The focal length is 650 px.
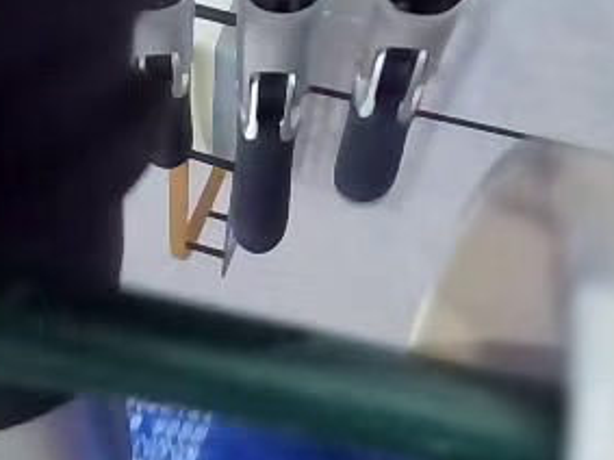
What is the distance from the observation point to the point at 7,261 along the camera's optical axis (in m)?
0.06

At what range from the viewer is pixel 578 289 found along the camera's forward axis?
0.08 m

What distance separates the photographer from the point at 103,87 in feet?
0.18

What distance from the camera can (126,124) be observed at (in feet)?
0.20

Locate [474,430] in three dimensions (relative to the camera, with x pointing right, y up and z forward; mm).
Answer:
(21, -26, 89)

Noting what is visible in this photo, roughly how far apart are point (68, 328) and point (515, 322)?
0.283ft

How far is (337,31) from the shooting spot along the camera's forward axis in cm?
13.3

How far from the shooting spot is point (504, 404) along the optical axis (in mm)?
87

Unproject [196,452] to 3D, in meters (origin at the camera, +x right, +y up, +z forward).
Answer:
(-0.024, -0.050, 0.141)

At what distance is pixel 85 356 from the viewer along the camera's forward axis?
0.221 ft

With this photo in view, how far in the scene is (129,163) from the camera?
64mm

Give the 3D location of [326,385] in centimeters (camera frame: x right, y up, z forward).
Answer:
(0.3, -2.2, 9.2)

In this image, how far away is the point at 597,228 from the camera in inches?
4.20
